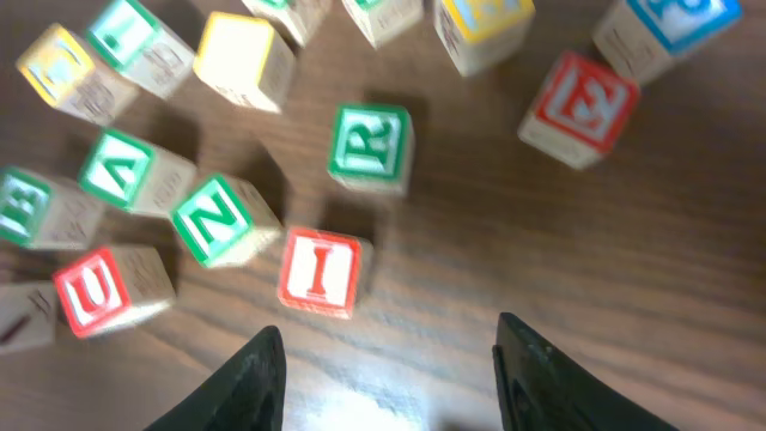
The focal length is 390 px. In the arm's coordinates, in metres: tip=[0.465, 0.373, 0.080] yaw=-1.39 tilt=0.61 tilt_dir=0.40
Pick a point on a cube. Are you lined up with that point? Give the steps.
Cube: at (248, 73)
Where the gripper would land, going straight down: (408, 321)
Gap right in the image ≈ -0.065 m
Gap up in the image ≈ 0.105 m
Image right, in the arm's axes = (cos(yaw), sin(yaw)) = (cos(-1.39), sin(-1.39)) = (0.180, -0.984)
Image up, in the arm's axes = (-sin(yaw), cos(yaw)) = (0.984, 0.180)
Move = gap right × image right + gap up × image up = -0.065 × (0.180, -0.984) + 0.105 × (0.984, 0.180) = (0.092, 0.083) m
Target = tip + move = (0.465, 0.373) + (0.092, 0.083) = (0.557, 0.456) m
Length of the move = √(0.092² + 0.083²) = 0.124 m
Lined up (within 0.02 m)? 0.124 ≥ 0.02, so no
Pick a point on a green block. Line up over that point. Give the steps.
Green block: at (121, 159)
Where the gripper would land, going straight down: (408, 321)
Gap right in the image ≈ -0.124 m
Gap up in the image ≈ 0.071 m
Image right, in the arm's axes = (cos(yaw), sin(yaw)) = (cos(-1.39), sin(-1.39)) = (0.180, -0.984)
Image up, in the arm's axes = (-sin(yaw), cos(yaw)) = (0.984, 0.180)
Move = gap right × image right + gap up × image up = -0.124 × (0.180, -0.984) + 0.071 × (0.984, 0.180) = (0.048, 0.135) m
Target = tip + move = (0.465, 0.373) + (0.048, 0.135) = (0.513, 0.508) m
Length of the move = √(0.048² + 0.135²) = 0.143 m
Already lined up (within 0.02 m)? 0.143 ≥ 0.02, so no
